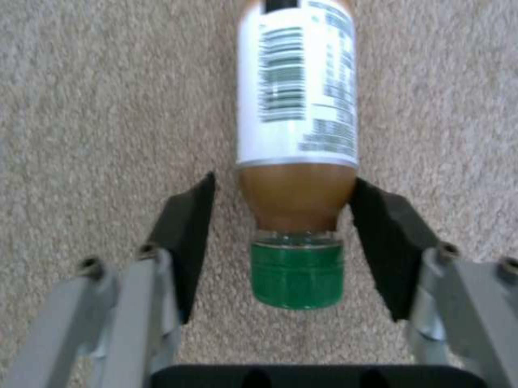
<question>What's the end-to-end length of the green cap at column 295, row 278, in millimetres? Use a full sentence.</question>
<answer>Tip to tip, the green cap at column 295, row 278 measures about 36 mm.</answer>
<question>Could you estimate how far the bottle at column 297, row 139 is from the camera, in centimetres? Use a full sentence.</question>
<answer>Seen from the camera, the bottle at column 297, row 139 lies at a depth of 10.1 cm.</answer>
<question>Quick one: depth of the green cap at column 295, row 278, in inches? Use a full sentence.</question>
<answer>Relative to the camera, the green cap at column 295, row 278 sits at a depth of 3.8 in.</answer>
